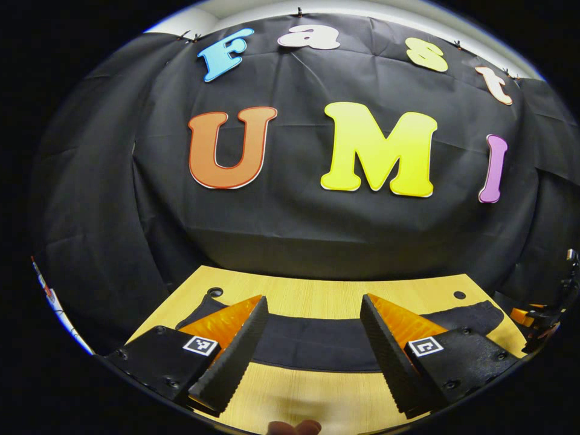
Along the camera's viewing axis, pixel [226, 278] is 0.643 m out.
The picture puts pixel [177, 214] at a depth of 0.635 m.
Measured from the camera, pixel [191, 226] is 0.637 m away.
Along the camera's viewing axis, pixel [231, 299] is 0.521 m out.
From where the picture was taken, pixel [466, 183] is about 0.427 m away.
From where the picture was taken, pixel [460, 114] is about 0.377 m away.
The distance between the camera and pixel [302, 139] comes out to 0.512 m.
